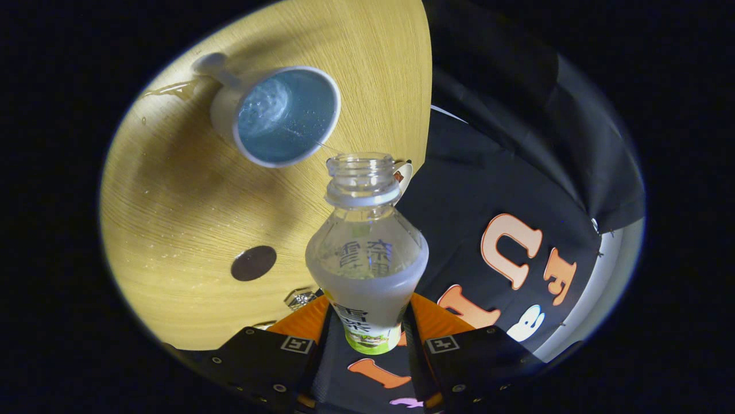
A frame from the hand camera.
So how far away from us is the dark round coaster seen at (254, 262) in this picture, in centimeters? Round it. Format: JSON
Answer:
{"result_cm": 30}
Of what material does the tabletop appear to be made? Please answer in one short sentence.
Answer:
The tabletop appears to be made of wood or a wood-effect laminate.
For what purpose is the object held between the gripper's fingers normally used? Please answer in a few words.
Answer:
Holding drinks
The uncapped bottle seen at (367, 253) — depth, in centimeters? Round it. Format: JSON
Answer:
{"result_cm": 8}
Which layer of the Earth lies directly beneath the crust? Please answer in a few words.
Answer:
The mantle
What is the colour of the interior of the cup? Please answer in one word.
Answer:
Blue
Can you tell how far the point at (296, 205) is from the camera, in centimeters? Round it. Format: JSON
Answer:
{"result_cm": 32}
